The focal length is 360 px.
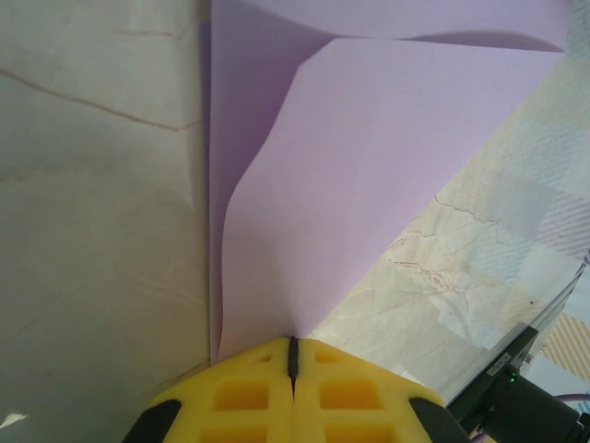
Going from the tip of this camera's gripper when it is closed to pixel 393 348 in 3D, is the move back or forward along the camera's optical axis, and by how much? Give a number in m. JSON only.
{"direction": "forward", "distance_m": 0.052}

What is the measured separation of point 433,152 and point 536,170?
0.106 meters

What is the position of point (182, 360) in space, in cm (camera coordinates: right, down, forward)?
(-2.1, 2.7, 7.2)

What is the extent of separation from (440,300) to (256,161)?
127mm

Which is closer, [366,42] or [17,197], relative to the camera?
[17,197]

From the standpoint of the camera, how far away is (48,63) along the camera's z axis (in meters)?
0.040

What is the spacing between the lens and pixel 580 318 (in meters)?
0.534

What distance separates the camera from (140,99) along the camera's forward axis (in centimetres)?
4.7

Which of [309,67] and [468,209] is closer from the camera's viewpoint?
[309,67]

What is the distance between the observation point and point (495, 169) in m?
0.138

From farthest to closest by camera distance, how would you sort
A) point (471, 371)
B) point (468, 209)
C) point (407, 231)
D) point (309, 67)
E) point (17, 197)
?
1. point (471, 371)
2. point (468, 209)
3. point (407, 231)
4. point (309, 67)
5. point (17, 197)

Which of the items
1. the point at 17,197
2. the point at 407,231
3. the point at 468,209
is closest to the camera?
the point at 17,197

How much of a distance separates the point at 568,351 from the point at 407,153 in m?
0.647

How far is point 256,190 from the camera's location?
6.6cm

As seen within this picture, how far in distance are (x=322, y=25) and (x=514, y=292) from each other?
0.267 m

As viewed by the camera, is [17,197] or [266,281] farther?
[266,281]

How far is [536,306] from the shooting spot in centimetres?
36.6

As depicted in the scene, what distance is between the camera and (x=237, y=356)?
0.260 feet

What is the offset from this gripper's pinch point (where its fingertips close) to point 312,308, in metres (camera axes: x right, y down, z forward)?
(0.005, -0.013, 0.001)

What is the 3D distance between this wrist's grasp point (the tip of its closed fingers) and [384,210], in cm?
4.6

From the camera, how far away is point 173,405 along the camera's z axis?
0.061 m

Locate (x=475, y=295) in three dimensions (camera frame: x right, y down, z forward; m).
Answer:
(0.100, 0.039, 0.194)

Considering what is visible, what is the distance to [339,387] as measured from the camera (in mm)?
71

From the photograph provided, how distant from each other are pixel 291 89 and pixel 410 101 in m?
0.037

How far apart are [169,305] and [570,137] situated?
21.6cm

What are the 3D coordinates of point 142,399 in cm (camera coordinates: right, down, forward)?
(-2.8, 3.4, 6.9)

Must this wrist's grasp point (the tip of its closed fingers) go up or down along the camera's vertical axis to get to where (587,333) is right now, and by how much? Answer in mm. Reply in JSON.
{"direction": "down", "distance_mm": 129}
